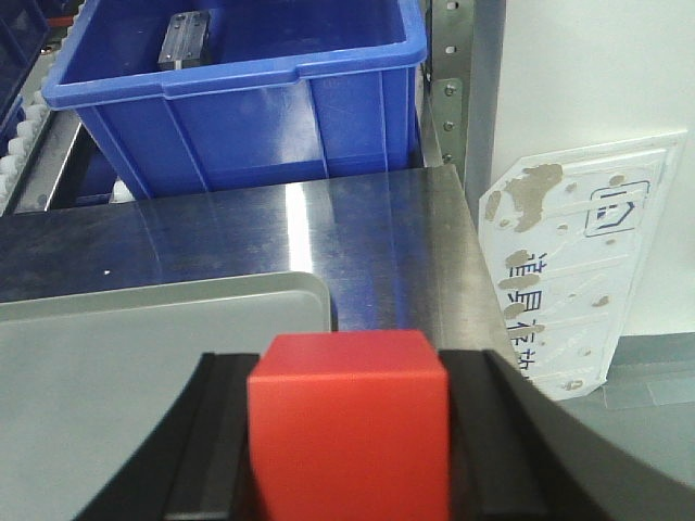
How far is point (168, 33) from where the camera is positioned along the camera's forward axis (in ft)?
2.430

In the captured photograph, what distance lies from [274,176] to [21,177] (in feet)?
1.132

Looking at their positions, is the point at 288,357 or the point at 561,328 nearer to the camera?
the point at 288,357

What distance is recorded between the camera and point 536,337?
1094 mm

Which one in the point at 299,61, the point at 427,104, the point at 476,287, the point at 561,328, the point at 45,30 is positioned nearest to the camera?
the point at 476,287

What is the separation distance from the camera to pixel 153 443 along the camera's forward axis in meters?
0.085

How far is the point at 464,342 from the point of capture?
39.3 cm

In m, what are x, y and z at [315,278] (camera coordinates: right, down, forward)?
(-0.025, 0.030, 0.429)

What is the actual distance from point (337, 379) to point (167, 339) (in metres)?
0.361

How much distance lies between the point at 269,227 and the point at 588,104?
19.90 inches

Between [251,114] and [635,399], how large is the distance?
3.803ft

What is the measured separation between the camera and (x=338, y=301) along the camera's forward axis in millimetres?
434

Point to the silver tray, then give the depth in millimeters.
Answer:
(142, 347), 417 millimeters

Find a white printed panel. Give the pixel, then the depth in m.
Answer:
[576,282], 0.997 m

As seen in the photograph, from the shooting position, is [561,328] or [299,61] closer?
[299,61]

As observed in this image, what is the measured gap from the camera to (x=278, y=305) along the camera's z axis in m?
0.431

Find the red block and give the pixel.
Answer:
(348,424)

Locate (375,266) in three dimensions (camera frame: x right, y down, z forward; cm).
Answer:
(2.4, 2.2, 45.7)

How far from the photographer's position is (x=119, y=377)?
0.401m

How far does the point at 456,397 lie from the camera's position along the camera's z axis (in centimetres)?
9.9
